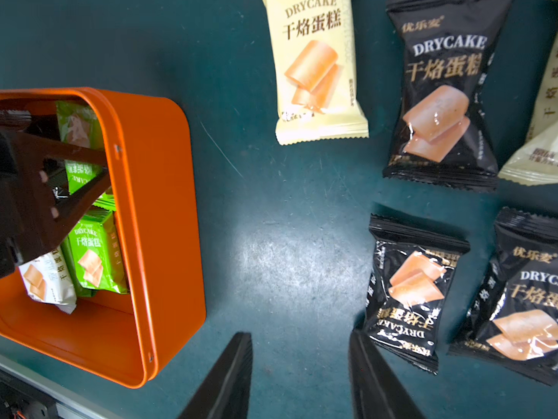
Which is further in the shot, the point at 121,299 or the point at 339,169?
the point at 121,299

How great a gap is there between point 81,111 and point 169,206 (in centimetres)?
8.4

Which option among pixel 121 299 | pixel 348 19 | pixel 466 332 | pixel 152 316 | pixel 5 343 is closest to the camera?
pixel 348 19

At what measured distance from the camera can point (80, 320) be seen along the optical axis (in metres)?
0.245

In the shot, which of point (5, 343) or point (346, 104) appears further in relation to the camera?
point (5, 343)

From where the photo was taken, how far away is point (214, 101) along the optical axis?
180mm

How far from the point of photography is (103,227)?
0.683 feet

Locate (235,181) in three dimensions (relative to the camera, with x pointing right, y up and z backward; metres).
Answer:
(-0.031, 0.020, -0.189)

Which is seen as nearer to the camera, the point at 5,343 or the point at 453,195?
the point at 453,195

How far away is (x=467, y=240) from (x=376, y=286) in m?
0.057

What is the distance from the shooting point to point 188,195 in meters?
0.197

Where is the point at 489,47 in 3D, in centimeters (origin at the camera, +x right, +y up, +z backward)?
(9.0, 6.4, -10.4)

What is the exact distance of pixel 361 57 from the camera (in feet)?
0.461

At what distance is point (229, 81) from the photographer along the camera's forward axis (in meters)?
0.172

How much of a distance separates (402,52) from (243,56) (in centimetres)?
9.5

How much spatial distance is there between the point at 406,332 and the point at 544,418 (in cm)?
9.7

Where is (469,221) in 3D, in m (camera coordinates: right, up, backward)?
(0.107, -0.006, -0.140)

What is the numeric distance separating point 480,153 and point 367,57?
0.075 metres

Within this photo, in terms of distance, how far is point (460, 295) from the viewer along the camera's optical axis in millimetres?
152

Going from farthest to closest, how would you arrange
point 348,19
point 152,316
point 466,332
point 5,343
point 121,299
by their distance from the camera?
1. point 5,343
2. point 121,299
3. point 152,316
4. point 466,332
5. point 348,19

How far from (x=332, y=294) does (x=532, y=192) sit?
0.125 m

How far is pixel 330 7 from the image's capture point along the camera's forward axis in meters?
0.127

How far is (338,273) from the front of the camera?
0.581 ft
